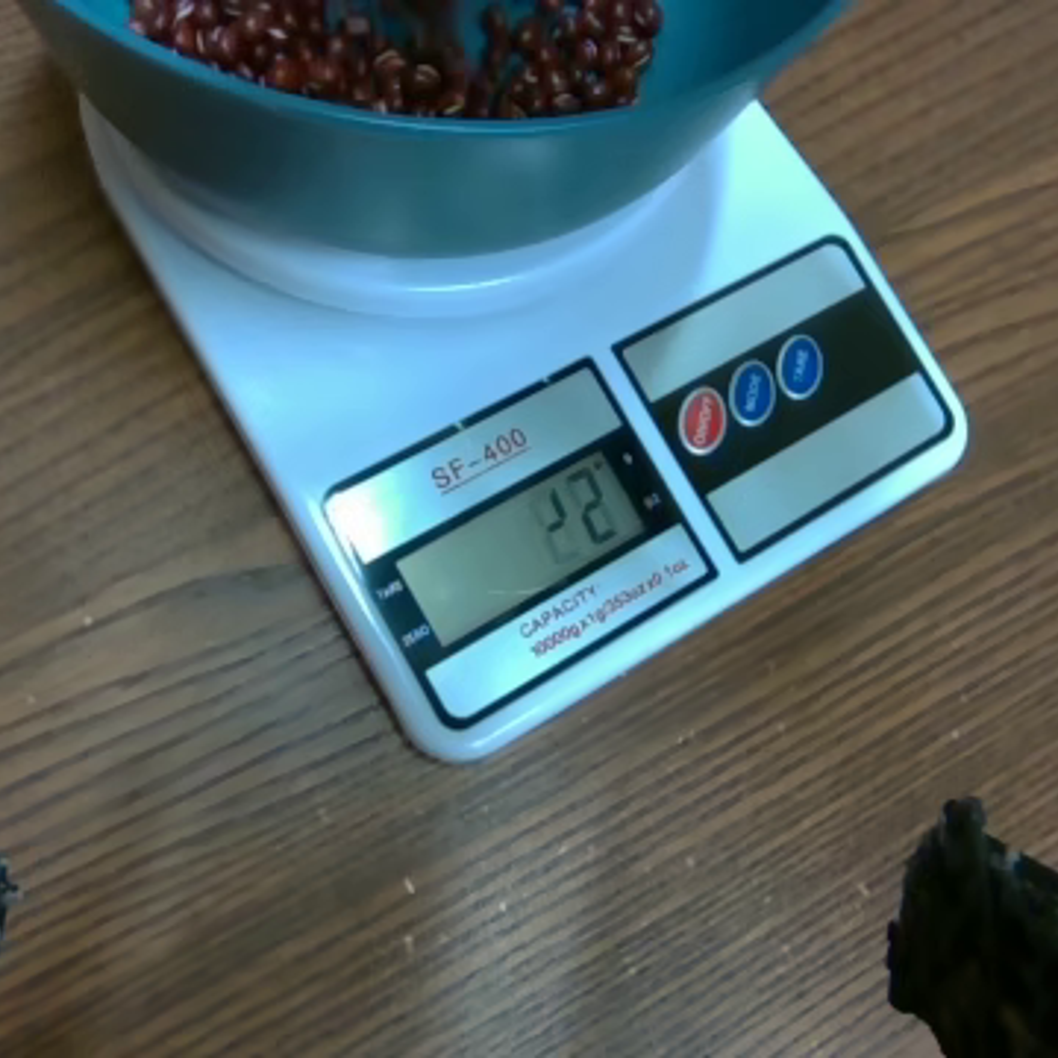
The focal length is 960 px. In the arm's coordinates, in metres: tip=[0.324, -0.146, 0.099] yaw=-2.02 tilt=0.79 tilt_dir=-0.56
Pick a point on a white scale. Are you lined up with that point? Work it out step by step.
White scale: pixel (577, 424)
Where the gripper would land if lowered straight down: (406, 861)
Offset right in the image ≈ 0.033 m
Offset up in the image ≈ 0.089 m
Image right, in the arm's axes = (cos(yaw), sin(yaw)) = (cos(-2.02), sin(-2.02)) = (-0.434, -0.901)
Image up, in the arm's axes = (-sin(yaw), cos(yaw)) = (0.901, -0.434)
Move = offset right * image right + offset up * image up = 0.033 * (-0.434, -0.901) + 0.089 * (0.901, -0.434) = (0.066, -0.068) m
New position = tip + move = (0.324, -0.146) + (0.066, -0.068) = (0.390, -0.214) m
Distance to move = sqrt(0.066^2 + (-0.068)^2) = 0.095 m
Lined up (within 0.02 m)? 0.095 >= 0.02, so no
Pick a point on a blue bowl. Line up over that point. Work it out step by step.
Blue bowl: pixel (368, 180)
Where the gripper would land if lowered straight down: (406, 861)
Offset right in the image ≈ -0.012 m
Offset up in the image ≈ 0.097 m
Image right, in the arm's axes = (cos(yaw), sin(yaw)) = (cos(-2.02), sin(-2.02)) = (-0.434, -0.901)
Image up, in the arm's axes = (-sin(yaw), cos(yaw)) = (0.901, -0.434)
Move = offset right * image right + offset up * image up = -0.012 * (-0.434, -0.901) + 0.097 * (0.901, -0.434) = (0.093, -0.031) m
New position = tip + move = (0.324, -0.146) + (0.093, -0.031) = (0.417, -0.177) m
Distance to move = sqrt(0.093^2 + (-0.031)^2) = 0.098 m
Already lined up (within 0.02 m)? 0.098 >= 0.02, so no
